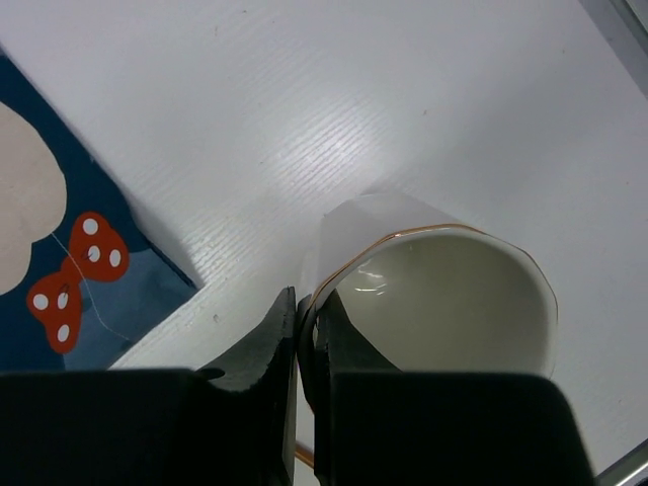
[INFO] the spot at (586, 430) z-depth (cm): 25.5
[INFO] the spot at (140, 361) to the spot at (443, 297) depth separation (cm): 5.1
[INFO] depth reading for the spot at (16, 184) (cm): 22.9
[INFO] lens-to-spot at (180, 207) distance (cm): 23.5
